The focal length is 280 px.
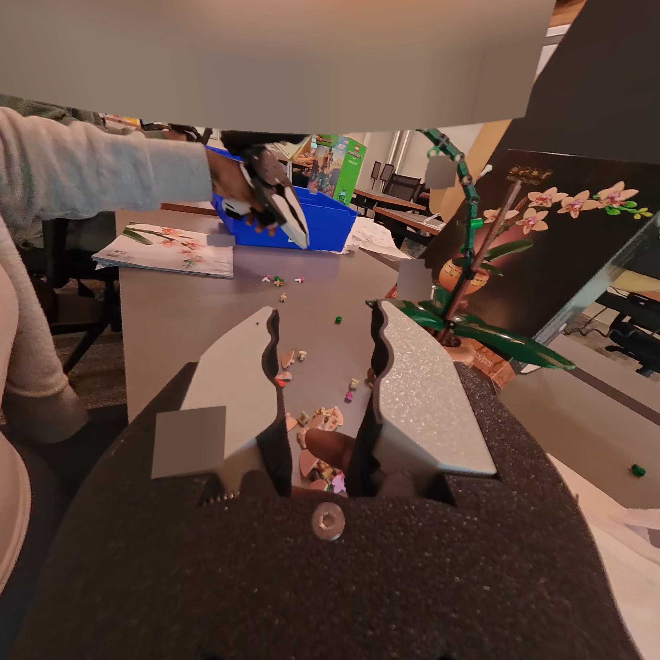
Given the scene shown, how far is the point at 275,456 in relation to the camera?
0.241 ft

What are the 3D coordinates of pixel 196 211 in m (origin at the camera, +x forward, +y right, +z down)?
(0.692, -0.333, -0.295)

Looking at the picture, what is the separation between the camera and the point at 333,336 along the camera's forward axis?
35.7 centimetres

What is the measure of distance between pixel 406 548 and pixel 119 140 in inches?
18.04

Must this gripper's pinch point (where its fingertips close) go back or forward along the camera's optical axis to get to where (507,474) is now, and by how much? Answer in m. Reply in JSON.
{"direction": "back", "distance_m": 0.083}

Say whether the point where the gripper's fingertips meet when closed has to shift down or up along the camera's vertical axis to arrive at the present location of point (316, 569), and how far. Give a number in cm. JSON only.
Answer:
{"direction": "down", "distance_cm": 4.8}

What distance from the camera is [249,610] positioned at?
4.0 centimetres

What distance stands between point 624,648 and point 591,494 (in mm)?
245

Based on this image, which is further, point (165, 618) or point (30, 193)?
point (30, 193)

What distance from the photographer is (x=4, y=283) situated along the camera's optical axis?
7.50 inches

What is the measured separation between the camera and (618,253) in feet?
0.872

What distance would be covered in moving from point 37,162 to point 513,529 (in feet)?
1.545

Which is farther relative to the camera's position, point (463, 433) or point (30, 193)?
point (30, 193)

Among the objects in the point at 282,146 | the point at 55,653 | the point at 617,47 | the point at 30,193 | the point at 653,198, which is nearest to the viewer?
the point at 55,653

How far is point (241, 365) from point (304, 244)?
39.5cm

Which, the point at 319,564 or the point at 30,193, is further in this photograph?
the point at 30,193

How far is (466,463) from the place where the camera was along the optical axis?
6.3 centimetres

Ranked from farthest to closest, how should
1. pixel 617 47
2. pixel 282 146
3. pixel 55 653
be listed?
pixel 282 146
pixel 617 47
pixel 55 653

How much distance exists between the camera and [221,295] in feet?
1.240

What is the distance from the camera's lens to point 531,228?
1.055ft

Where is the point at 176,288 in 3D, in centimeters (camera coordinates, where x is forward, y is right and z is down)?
(36.2, -20.0, -5.4)

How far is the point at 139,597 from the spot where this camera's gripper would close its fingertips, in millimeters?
117

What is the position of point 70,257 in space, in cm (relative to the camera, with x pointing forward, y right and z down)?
(81.3, -76.3, -21.3)

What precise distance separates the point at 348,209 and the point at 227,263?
35.7cm

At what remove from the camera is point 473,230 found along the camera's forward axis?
0.217 metres

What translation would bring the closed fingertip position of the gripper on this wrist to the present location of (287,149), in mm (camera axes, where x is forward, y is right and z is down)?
(946, -164, -700)

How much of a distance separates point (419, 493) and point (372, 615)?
1.22 inches
